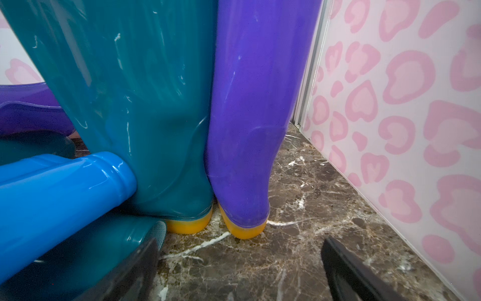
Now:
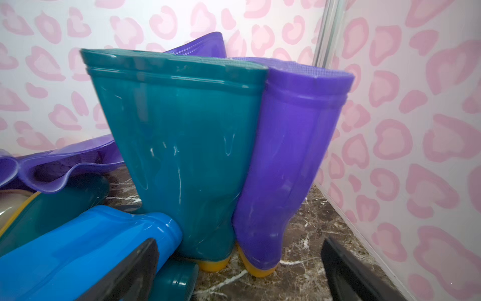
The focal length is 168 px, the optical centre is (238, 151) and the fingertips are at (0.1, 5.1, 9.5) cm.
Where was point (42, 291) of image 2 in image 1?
out of view
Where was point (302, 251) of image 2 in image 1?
[297, 211]
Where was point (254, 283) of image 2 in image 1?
[237, 246]
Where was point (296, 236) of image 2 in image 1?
[291, 197]
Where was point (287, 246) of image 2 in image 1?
[279, 207]
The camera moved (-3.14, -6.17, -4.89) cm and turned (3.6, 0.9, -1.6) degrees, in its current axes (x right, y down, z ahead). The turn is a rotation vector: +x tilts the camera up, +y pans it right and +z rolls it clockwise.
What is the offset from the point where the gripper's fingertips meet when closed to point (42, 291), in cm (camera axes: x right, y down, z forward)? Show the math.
In image 1: out of view, so can't triangulate
Depth ≈ 14.1 cm
Right of the camera ≈ -16.5 cm
Down from the camera ≈ 11.0 cm
From the fingertips = (right, down, depth) - fingertips = (-16.5, 11.0, 14.1) - (0.1, 5.1, 9.5) = (-16.6, 5.9, 4.6) cm
Is that point where the fingertips would close? no
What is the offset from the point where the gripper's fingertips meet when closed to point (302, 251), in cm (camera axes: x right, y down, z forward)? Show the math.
In image 1: (297, 211)
Lens distortion: small, but non-square pixels can throw off triangulation
Depth ≈ 29.5 cm
Right of the camera ≈ 11.2 cm
Down from the camera ≈ 16.3 cm
From the fingertips = (right, down, depth) - fingertips = (11.2, 16.3, 29.5) - (0.1, 5.1, 9.5) = (11.1, 11.2, 20.0) cm
Is that point where the fingertips would close? no
